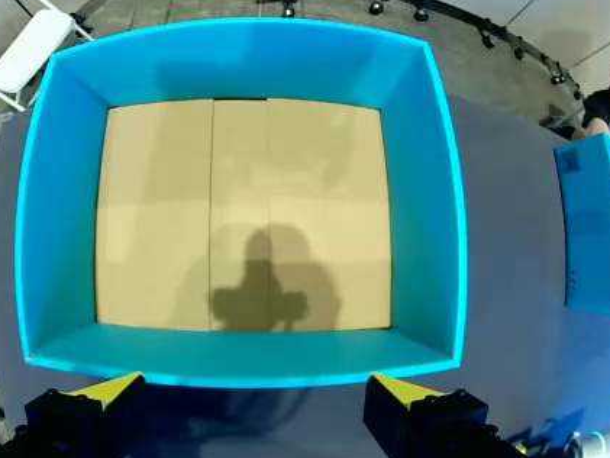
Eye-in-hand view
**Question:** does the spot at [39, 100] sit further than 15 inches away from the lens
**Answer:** Nope.

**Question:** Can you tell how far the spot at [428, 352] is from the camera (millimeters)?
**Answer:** 243 millimeters.

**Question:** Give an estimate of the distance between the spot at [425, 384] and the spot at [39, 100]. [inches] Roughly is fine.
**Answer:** 22 inches.

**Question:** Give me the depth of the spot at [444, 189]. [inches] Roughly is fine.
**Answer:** 10 inches.

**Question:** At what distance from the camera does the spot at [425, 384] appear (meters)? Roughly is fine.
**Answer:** 0.35 meters.

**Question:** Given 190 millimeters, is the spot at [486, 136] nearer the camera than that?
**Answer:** Nope.

